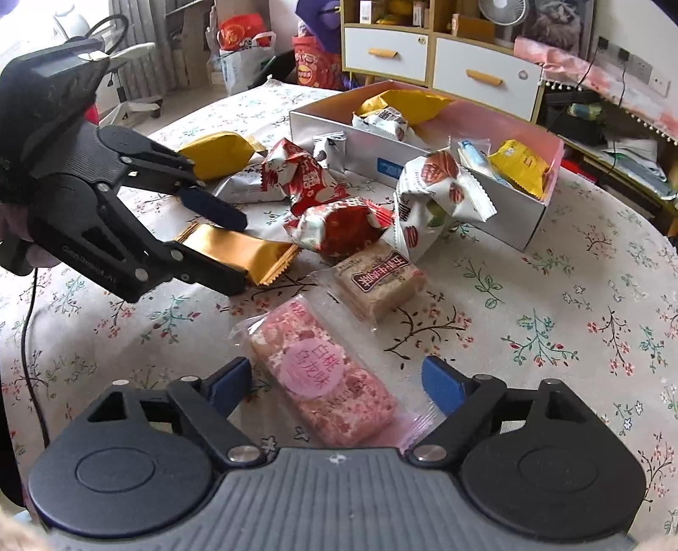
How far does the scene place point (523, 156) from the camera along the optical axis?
0.26 meters

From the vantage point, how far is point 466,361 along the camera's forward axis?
0.16 metres

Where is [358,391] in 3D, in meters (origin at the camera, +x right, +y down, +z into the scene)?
(0.009, 0.042, 0.125)

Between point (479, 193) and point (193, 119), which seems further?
point (193, 119)

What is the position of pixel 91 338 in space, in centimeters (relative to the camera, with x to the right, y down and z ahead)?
(-16.6, 3.4, 16.5)

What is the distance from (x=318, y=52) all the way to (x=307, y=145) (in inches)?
47.91

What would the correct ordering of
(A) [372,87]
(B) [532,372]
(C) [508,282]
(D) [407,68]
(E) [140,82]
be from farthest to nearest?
(E) [140,82]
(D) [407,68]
(A) [372,87]
(C) [508,282]
(B) [532,372]

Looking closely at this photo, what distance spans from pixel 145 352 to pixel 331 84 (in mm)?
1449

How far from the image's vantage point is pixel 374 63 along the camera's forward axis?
0.96 metres

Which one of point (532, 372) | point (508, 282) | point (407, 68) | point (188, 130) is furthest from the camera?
point (407, 68)

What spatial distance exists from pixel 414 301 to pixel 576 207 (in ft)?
0.78

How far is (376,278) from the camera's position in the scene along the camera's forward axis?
0.551 feet

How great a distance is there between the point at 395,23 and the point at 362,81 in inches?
12.28

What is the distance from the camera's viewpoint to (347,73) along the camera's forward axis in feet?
3.77

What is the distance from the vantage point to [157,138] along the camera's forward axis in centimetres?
40.0

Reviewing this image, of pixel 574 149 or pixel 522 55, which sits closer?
pixel 522 55

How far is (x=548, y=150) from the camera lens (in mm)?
285

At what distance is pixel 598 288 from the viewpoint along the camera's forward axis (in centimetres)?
18.7

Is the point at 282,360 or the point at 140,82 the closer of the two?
the point at 282,360

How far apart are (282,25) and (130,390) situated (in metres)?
1.97

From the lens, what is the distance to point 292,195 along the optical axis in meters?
0.24

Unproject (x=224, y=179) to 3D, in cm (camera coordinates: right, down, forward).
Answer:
(-10.7, -10.5, 27.9)

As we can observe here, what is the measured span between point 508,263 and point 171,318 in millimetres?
230
